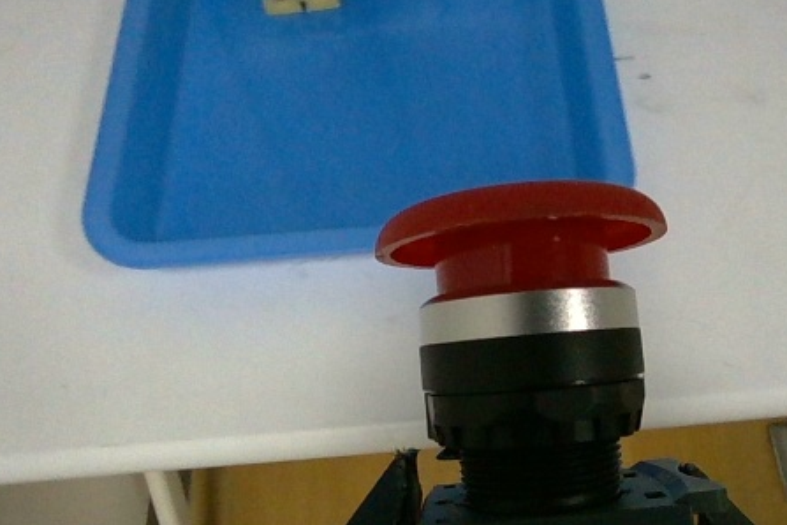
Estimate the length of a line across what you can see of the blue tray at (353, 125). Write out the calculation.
True span ≈ 26.7 cm
Opposite edges: (111, 73), (613, 73)
Span in the image = 613 − 111 = 502 px
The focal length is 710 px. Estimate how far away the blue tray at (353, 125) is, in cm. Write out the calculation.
Distance = focal length × true span / span in the image = 710 × 26.7 / 502 = 37.8 cm
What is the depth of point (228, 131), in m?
0.396
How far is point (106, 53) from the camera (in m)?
0.418
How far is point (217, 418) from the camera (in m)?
0.325
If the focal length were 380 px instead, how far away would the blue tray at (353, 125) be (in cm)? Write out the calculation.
Distance = focal length × true span / span in the image = 380 × 26.7 / 502 = 20.2 cm
